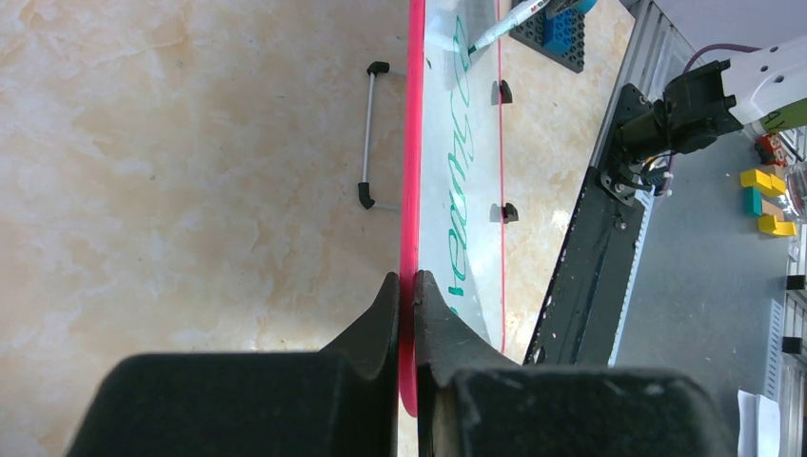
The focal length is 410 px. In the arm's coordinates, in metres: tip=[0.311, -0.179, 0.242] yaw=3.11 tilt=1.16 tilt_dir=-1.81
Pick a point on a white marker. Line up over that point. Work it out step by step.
White marker: at (502, 28)
Where the gripper would land: (297, 309)
Gap right in the image ≈ 0.088 m
Gap up in the image ≈ 0.173 m
Image right, in the arm's axes = (cos(yaw), sin(yaw)) = (cos(3.11), sin(3.11)) = (-1.000, 0.032)
Image up, in the arm's axes = (-sin(yaw), cos(yaw)) = (-0.032, -1.000)
Move = gap right × image right + gap up × image up = 0.088 × (-1.000, 0.032) + 0.173 × (-0.032, -1.000) = (-0.094, -0.170) m
New position = tip + move = (0.311, -0.179) + (-0.094, -0.170) = (0.217, -0.349) m
Distance to move = √((-0.094)² + (-0.170)²) = 0.194 m
Lined up already (within 0.02 m)? 0.194 ≥ 0.02, so no
